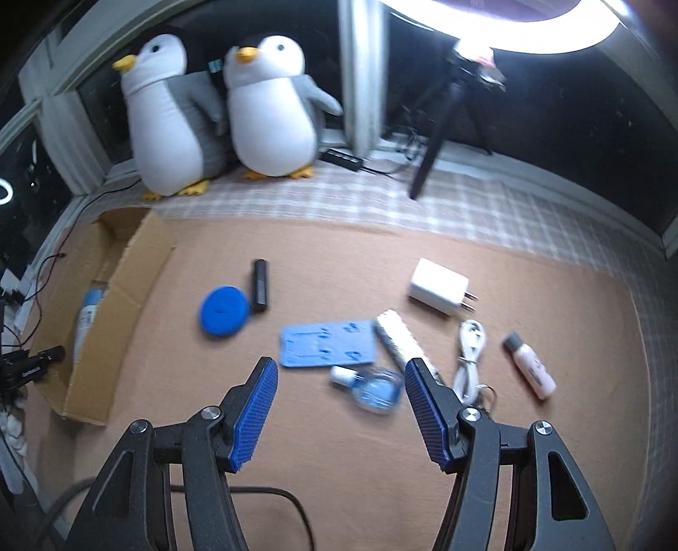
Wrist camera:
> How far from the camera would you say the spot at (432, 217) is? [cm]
About 29.4 centimeters.
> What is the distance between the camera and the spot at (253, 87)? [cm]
22.5 centimeters.
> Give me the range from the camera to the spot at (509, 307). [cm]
Its depth is about 22.7 centimeters.
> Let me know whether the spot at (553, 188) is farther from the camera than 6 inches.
yes
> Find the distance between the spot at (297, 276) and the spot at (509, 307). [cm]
~21.9 centimeters
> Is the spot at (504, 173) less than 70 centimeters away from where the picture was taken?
yes
